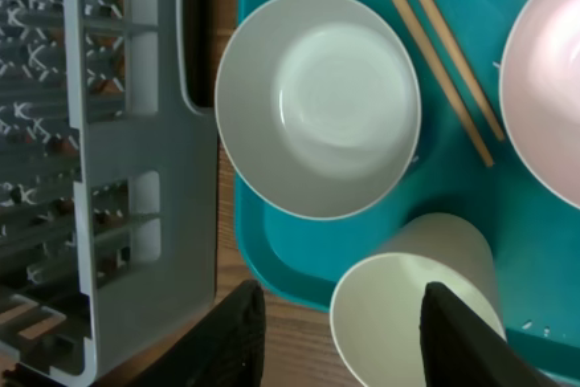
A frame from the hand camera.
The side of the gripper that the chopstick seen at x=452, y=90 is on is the right.
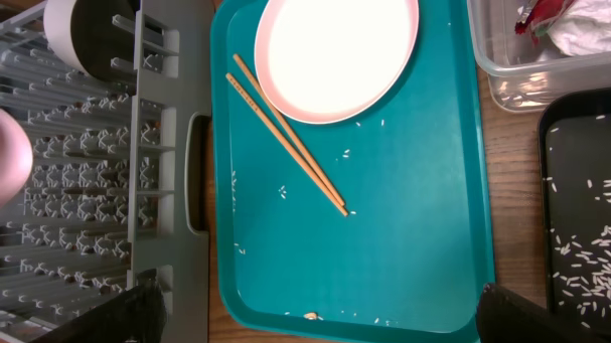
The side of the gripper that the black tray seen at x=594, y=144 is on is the right.
